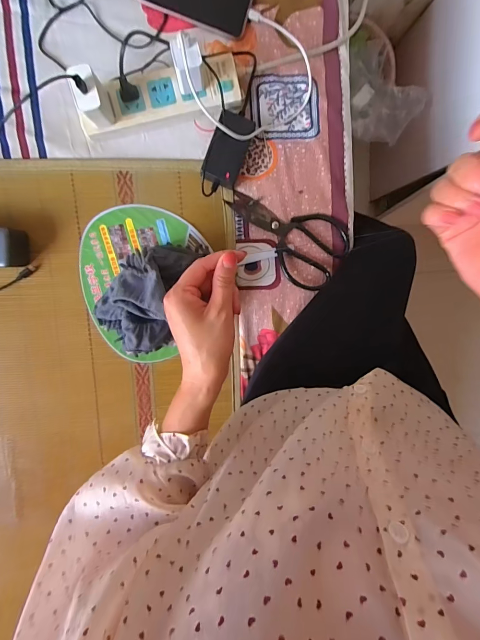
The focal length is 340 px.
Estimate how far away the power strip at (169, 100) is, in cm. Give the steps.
Opposite edges: (78, 114), (237, 78)
Real size ≈ 22.1 cm
Size in the image = √((237 - 78)² + (114 - 78)²) = 163 px
Depth = focal length × real size / size in the image = 340 × 22.1 / 163 = 46.1 cm
